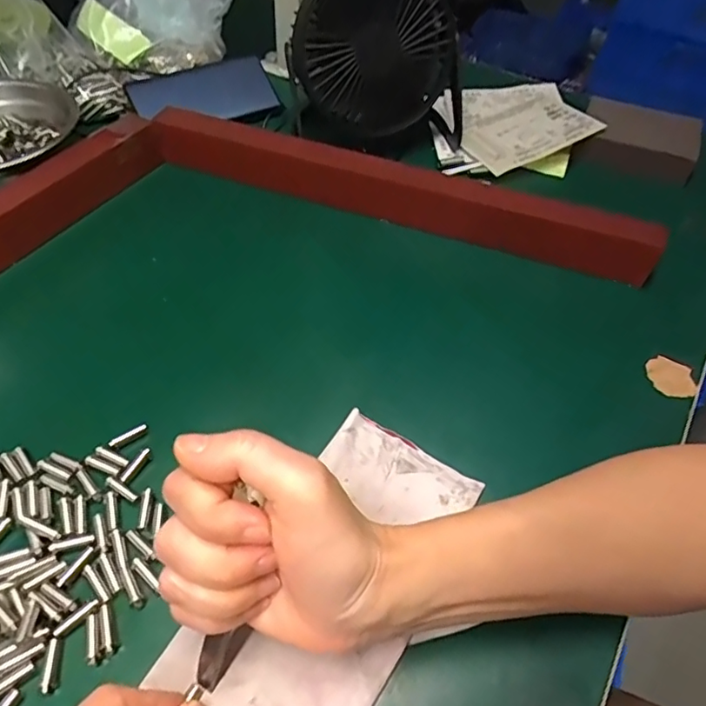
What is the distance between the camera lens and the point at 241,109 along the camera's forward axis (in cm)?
54.2

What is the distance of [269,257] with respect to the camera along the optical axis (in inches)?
19.98

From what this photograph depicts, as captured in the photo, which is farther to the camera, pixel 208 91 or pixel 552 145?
pixel 208 91

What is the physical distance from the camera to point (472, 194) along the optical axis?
402 millimetres

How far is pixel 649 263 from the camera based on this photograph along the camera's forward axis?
0.38 metres

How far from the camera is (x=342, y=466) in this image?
30.4cm

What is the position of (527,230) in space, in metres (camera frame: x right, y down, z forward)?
(0.124, -0.087, 0.398)

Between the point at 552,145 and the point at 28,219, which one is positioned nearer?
the point at 28,219

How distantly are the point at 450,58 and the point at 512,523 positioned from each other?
386 mm

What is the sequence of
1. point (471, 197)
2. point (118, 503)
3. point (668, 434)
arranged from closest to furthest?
point (118, 503) < point (471, 197) < point (668, 434)

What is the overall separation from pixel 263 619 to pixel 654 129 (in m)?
0.50

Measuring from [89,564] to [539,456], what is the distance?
410 millimetres

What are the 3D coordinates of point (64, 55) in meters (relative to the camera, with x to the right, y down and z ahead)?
(-0.267, -0.276, 0.518)

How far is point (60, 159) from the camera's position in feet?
1.40

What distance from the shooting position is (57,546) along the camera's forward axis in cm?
27.4

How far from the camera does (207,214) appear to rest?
1.618ft

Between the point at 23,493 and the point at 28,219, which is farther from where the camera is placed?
the point at 28,219

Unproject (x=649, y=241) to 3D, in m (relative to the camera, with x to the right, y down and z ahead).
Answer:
(0.199, -0.075, 0.374)

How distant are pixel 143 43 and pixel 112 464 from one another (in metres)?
0.40

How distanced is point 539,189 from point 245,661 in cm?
43.7

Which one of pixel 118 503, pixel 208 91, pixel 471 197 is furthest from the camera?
pixel 208 91

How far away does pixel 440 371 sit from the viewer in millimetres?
526

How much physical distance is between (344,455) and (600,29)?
1.59 m
